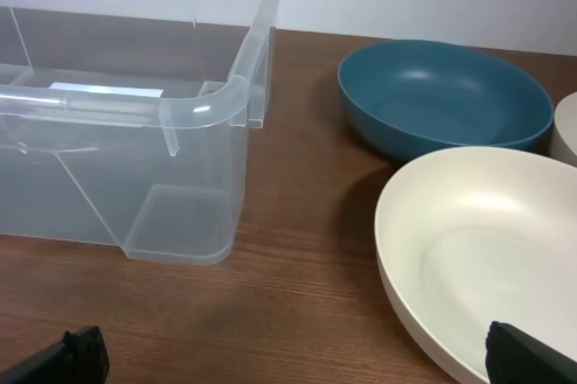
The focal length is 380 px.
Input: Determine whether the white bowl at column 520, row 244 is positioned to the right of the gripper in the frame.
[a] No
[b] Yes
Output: b
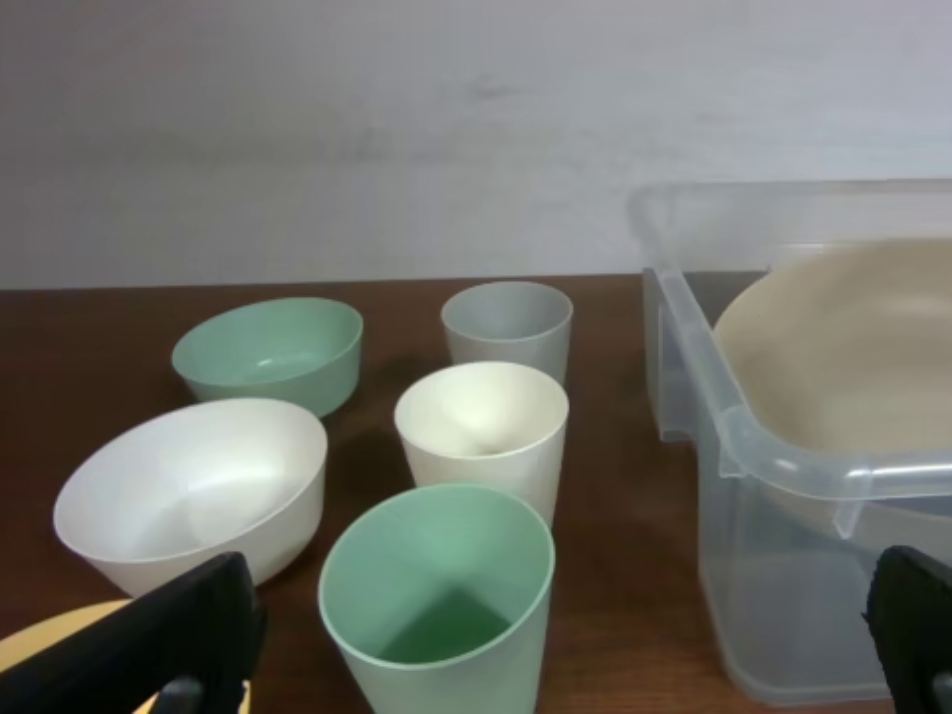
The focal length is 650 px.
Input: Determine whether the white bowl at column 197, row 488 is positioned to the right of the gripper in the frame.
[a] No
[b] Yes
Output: a
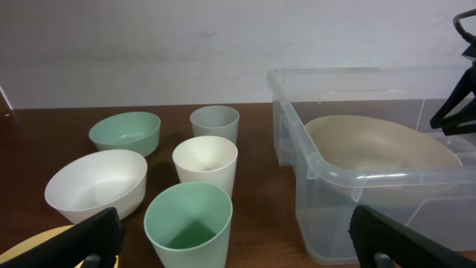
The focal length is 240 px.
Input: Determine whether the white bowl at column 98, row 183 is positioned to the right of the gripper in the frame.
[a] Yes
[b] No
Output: b
